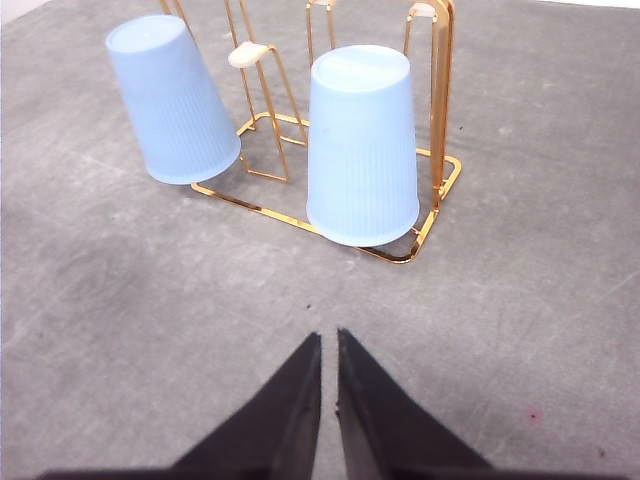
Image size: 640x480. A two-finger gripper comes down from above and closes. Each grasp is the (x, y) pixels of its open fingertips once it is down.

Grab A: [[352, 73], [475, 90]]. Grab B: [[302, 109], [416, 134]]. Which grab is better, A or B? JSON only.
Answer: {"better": "B", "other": "slips"}

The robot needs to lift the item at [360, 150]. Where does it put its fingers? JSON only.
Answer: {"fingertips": [[292, 131], [431, 116]]}

